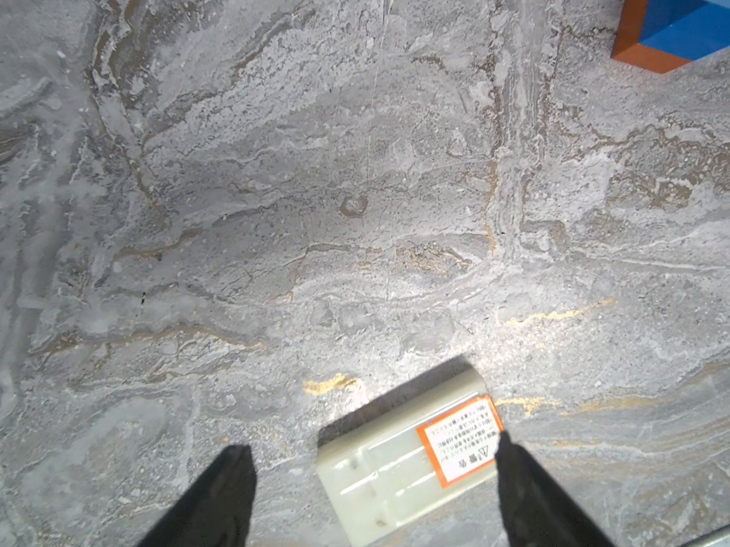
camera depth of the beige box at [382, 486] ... 19.8 cm.
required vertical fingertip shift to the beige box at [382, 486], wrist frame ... 10.2 cm down.
